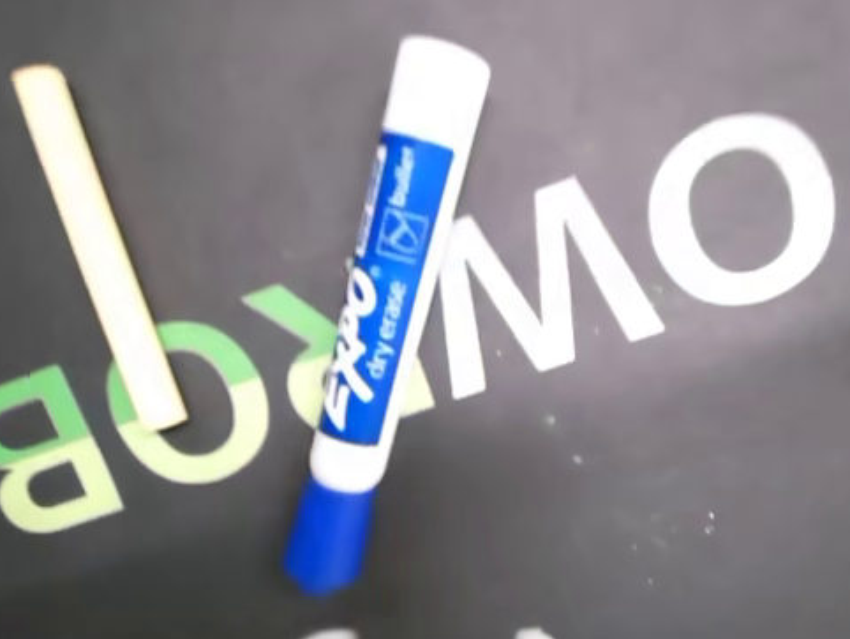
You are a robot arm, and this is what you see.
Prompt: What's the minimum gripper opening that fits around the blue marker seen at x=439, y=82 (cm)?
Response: Around 1.6 centimetres, I'd say.

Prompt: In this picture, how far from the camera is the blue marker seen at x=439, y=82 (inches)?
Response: Looks like 4.5 inches.

